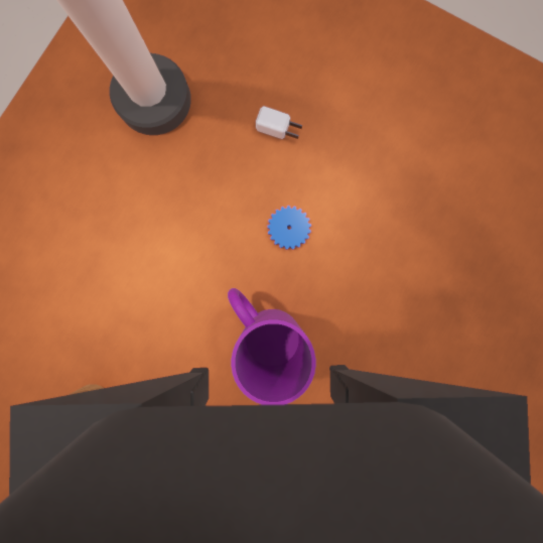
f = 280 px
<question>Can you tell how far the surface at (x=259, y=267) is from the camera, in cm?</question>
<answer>32.8 cm</answer>
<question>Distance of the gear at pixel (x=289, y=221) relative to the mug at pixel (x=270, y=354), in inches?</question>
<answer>6.0 in</answer>
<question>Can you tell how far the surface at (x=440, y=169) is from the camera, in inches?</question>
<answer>13.2 in</answer>
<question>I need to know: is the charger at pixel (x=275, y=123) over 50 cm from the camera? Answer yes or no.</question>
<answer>no</answer>
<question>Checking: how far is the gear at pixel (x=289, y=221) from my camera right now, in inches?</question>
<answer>12.8 in</answer>
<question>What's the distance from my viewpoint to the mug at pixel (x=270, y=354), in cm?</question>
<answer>31.9 cm</answer>
